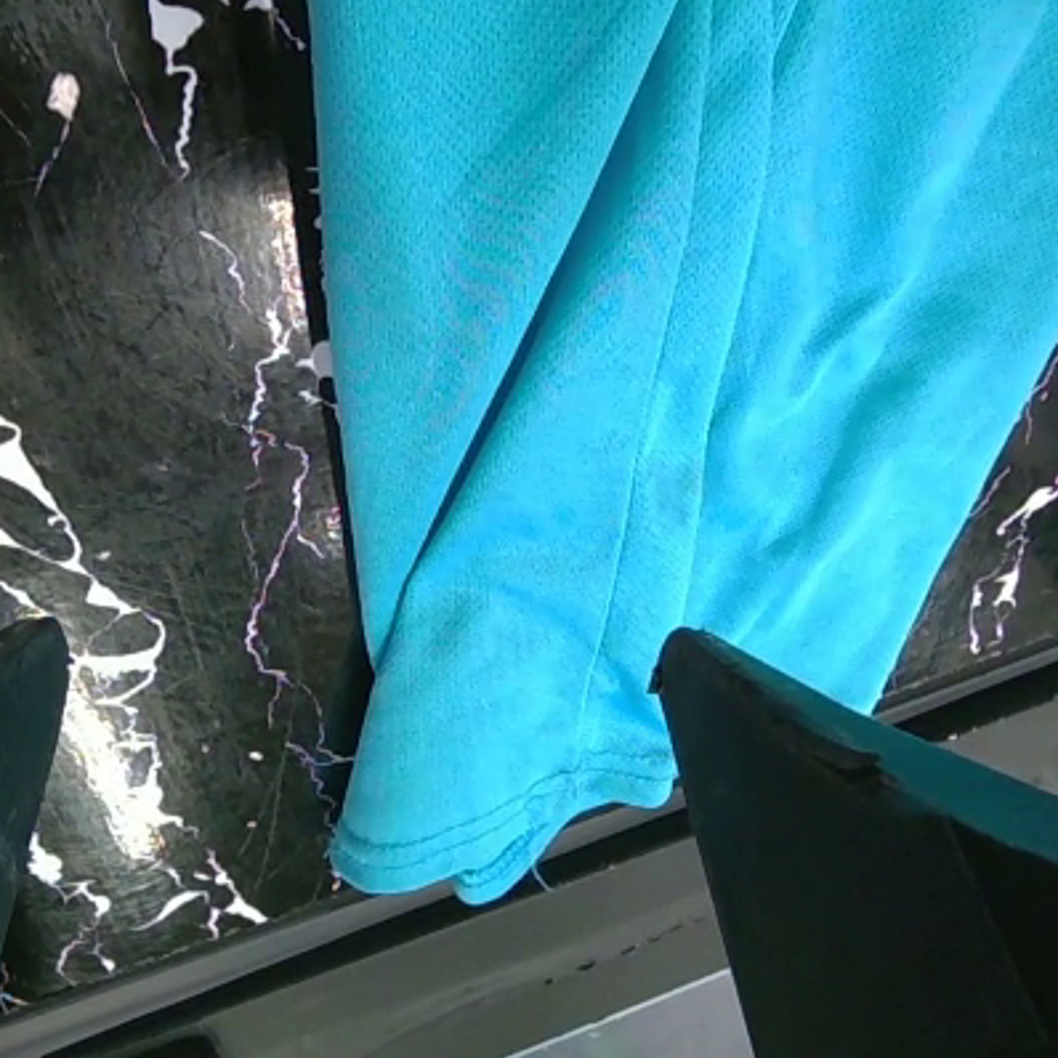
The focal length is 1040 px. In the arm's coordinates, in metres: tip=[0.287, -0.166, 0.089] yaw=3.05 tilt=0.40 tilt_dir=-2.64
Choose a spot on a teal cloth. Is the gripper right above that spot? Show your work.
Teal cloth: pixel (732, 166)
Spot straight below the gripper: (240, 377)
Error right in the picture ≈ 0.091 m
Error up in the picture ≈ 0.041 m
Picture right, in the arm's axes = (cos(yaw), sin(yaw)) = (cos(3.05), sin(3.05)) = (-0.996, 0.091)
Picture up, in the arm's axes = (-sin(yaw), cos(yaw)) = (-0.091, -0.996)
Move = error right × picture right + error up × picture up = 0.091 × (-0.996, 0.091) + 0.041 × (-0.091, -0.996) = (-0.094, -0.033) m
Goal = tip + move = (0.287, -0.166) + (-0.094, -0.033) = (0.193, -0.199) m
Length of the move = √((-0.094)² + (-0.033)²) = 0.100 m
Lined up (within 0.02 m)? 0.100 ≥ 0.02, so no
